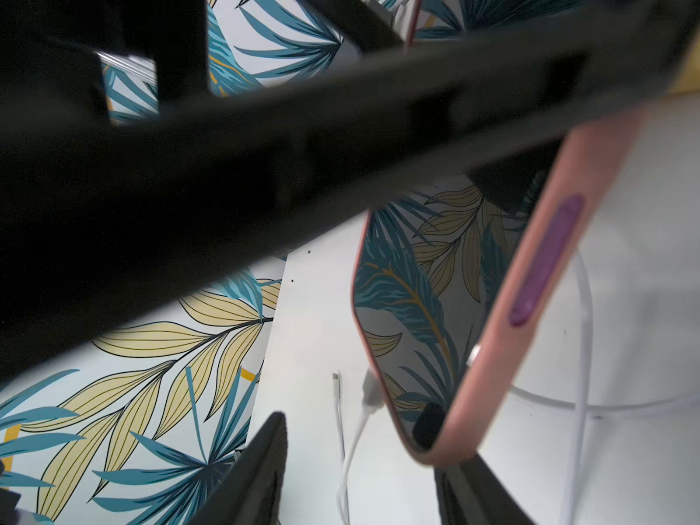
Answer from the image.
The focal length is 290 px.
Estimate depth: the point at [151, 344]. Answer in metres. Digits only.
0.615
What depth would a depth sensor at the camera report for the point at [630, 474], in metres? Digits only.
0.117
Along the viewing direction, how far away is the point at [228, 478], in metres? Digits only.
0.069
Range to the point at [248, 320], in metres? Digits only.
0.713
